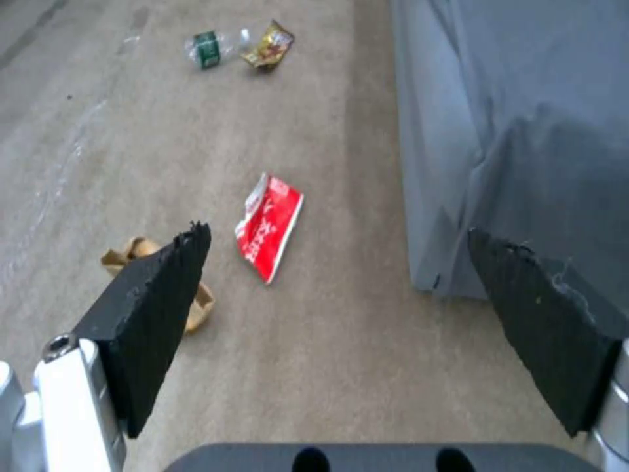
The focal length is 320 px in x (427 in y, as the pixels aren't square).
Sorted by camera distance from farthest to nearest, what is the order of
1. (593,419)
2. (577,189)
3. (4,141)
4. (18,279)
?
(4,141)
(18,279)
(577,189)
(593,419)

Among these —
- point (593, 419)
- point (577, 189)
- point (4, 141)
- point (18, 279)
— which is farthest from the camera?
point (4, 141)

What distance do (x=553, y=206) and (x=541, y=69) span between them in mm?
99

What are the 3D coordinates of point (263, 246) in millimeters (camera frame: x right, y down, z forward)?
(-95, 13, 573)

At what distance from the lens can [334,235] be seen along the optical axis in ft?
2.024

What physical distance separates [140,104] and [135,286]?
858 mm

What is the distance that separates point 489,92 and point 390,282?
0.317 m

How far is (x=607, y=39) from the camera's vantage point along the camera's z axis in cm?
32.4

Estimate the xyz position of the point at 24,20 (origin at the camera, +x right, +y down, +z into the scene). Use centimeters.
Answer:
(-90.8, -50.4, 99.1)

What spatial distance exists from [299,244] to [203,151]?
29.9cm

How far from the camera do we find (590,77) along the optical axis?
0.973ft

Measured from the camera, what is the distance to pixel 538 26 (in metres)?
0.337

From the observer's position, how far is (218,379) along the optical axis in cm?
48.5

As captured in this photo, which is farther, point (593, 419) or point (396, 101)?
point (396, 101)

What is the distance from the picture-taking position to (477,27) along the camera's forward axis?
13.46 inches

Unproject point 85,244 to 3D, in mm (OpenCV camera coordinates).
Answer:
(-435, 11, 597)

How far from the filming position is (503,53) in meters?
0.317

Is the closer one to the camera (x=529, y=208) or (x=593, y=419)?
(x=593, y=419)

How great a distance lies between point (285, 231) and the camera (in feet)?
1.962

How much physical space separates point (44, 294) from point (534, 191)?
0.727 meters

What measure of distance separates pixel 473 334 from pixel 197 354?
44.8 cm

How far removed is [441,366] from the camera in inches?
19.71

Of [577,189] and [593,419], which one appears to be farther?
[577,189]
